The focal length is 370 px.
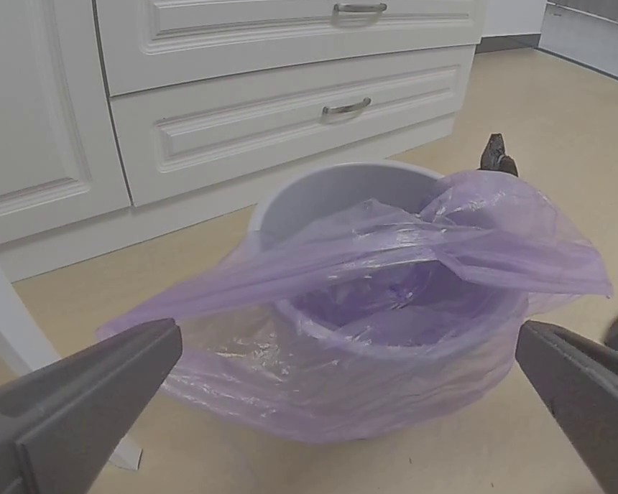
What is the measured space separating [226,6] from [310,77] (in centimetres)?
19.4

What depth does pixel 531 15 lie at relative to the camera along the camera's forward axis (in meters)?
1.672

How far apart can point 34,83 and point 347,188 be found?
0.394 metres

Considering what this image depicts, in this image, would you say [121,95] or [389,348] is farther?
[121,95]

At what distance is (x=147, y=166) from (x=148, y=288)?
0.182 meters

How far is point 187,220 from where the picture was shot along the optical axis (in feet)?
2.091

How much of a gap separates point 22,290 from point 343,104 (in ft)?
2.068

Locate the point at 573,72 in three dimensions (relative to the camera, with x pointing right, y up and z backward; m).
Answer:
(1.456, 0.881, -1.568)

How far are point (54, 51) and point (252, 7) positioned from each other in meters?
0.264

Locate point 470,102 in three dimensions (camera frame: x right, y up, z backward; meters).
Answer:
(0.549, 0.472, -1.119)

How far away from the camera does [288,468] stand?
394mm

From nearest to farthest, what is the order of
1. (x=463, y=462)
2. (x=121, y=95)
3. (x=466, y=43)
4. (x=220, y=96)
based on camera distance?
1. (x=463, y=462)
2. (x=121, y=95)
3. (x=220, y=96)
4. (x=466, y=43)

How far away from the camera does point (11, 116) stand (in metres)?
0.370

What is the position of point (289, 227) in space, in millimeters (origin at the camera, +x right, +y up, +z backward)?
(-19, 18, -363)

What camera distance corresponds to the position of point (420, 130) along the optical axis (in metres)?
0.839

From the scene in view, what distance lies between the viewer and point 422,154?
85.5 centimetres

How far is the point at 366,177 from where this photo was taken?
39.0 centimetres

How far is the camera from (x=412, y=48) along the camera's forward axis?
25.08 inches

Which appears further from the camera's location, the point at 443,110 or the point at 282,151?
the point at 443,110

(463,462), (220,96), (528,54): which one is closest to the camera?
(463,462)

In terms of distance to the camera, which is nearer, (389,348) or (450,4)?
(389,348)

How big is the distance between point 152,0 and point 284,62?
22.2 cm

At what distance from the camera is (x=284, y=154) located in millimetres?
654
